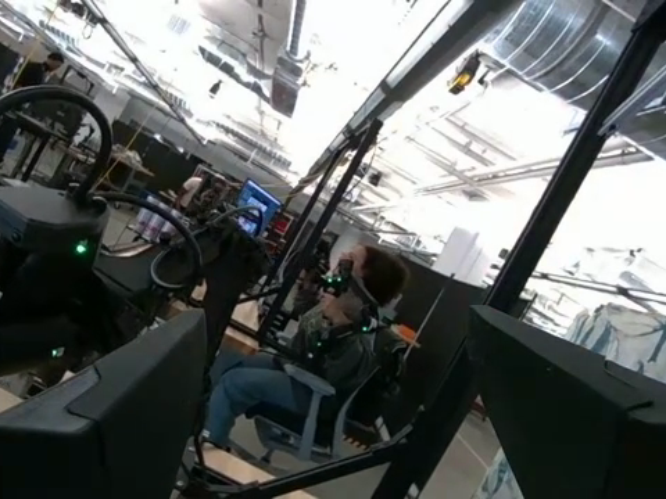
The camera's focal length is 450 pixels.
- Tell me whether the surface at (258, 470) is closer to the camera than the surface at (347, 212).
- yes
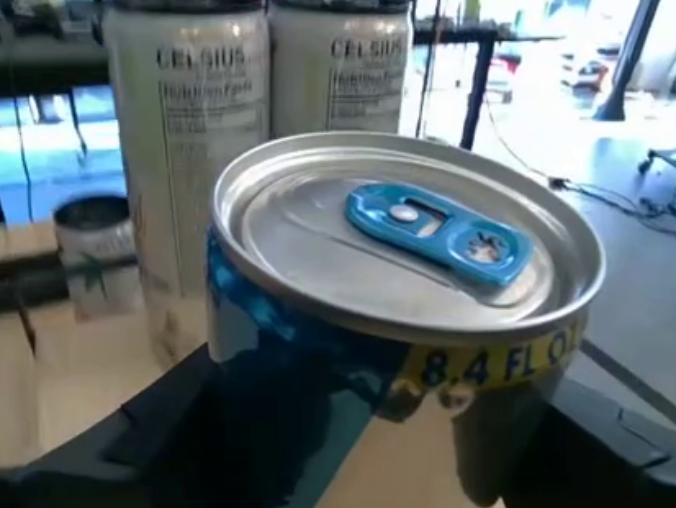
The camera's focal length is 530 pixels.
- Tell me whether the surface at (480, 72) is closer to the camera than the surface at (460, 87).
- yes
